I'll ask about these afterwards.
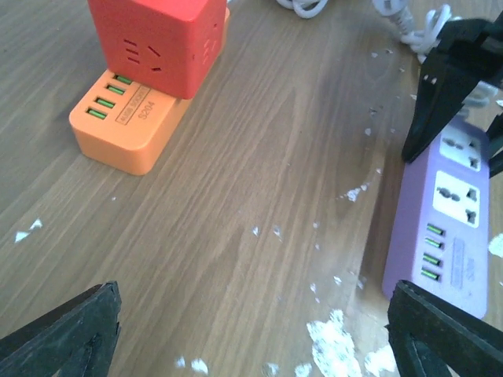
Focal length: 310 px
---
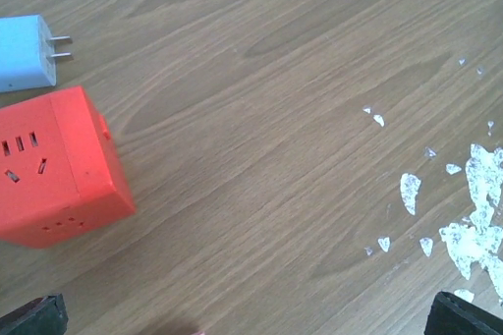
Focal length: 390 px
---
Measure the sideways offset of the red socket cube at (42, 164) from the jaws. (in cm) 9.2 centimetres to the left
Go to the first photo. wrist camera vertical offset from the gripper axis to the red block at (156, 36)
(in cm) 7.6 centimetres up
